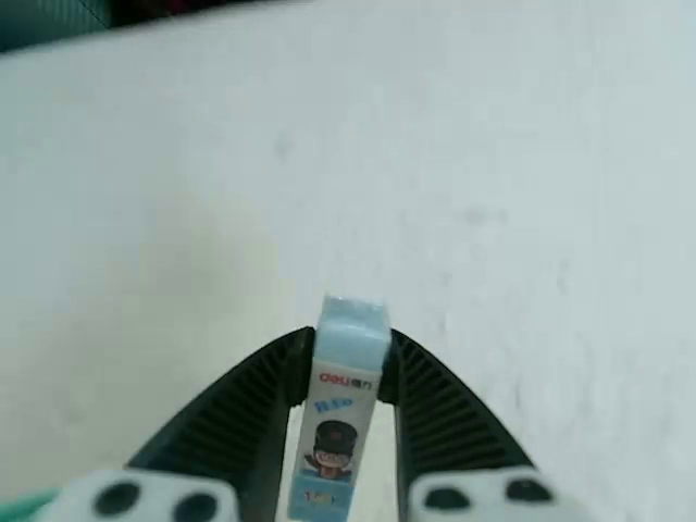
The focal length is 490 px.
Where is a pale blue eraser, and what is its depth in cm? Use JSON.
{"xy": [346, 408], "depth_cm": 12.9}
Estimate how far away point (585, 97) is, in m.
0.290
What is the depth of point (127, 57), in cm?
33.4
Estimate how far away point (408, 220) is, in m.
0.302
